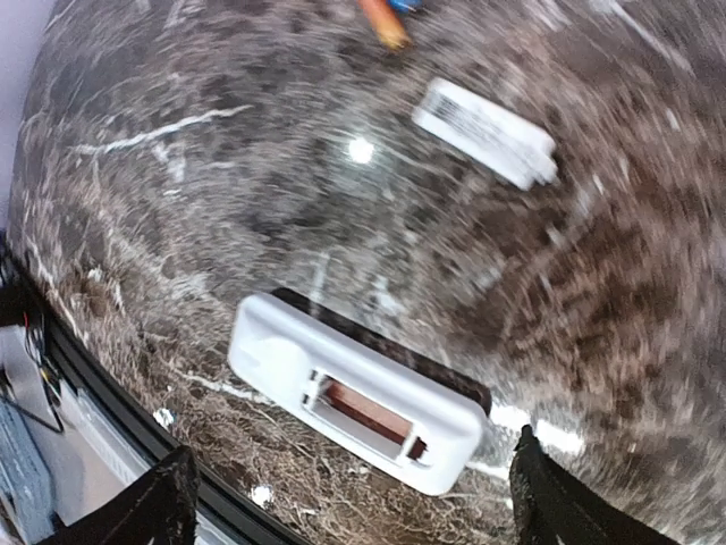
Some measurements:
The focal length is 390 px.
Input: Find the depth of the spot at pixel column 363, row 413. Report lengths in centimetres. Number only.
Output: 17.3
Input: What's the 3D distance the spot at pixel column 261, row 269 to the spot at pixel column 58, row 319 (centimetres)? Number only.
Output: 32.8
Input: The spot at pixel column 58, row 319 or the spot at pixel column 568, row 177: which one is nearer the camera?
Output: spot at pixel column 568, row 177
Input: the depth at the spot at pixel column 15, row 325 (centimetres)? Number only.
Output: 38.5
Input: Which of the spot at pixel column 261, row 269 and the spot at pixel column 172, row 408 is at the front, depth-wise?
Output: spot at pixel column 261, row 269
